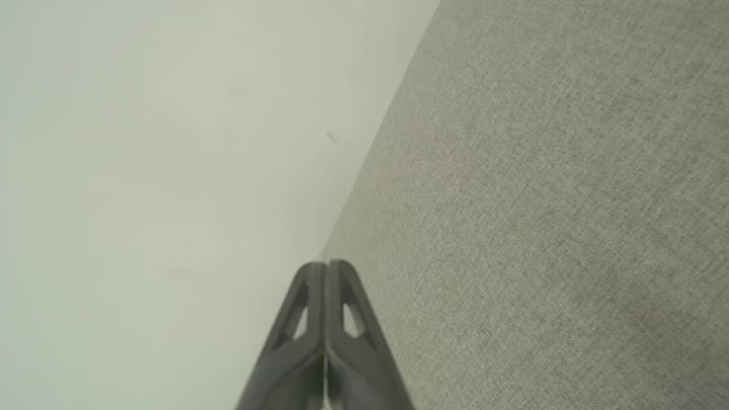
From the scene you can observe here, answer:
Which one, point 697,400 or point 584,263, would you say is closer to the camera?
point 697,400

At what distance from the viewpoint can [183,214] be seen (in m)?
0.640

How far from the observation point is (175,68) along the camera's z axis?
575 mm

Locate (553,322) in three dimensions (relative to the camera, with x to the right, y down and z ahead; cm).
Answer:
(7.5, 4.7, 19.0)

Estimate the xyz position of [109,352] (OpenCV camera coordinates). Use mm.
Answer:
(-370, 212, 663)

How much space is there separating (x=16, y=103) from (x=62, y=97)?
1.93 inches

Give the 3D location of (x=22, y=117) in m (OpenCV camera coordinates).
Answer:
(-0.395, -0.102, 0.551)

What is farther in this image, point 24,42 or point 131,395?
point 131,395

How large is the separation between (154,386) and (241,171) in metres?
0.378

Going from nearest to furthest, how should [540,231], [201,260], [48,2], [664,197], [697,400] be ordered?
1. [697,400]
2. [664,197]
3. [540,231]
4. [48,2]
5. [201,260]

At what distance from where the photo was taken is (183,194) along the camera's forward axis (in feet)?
2.066

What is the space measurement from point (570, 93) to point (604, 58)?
0.065ft

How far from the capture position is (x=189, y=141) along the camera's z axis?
60.6 centimetres

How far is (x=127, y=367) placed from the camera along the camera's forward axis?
686 millimetres

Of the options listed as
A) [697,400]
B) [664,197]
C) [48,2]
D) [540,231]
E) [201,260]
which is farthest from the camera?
[201,260]

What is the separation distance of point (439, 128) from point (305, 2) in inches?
11.40

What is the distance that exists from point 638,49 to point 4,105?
0.616m

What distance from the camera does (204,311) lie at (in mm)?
698

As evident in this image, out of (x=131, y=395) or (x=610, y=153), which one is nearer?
(x=610, y=153)

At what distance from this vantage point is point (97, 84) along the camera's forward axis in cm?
57.1

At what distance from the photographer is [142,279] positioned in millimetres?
666

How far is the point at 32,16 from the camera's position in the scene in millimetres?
535

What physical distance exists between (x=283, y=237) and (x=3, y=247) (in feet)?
1.143
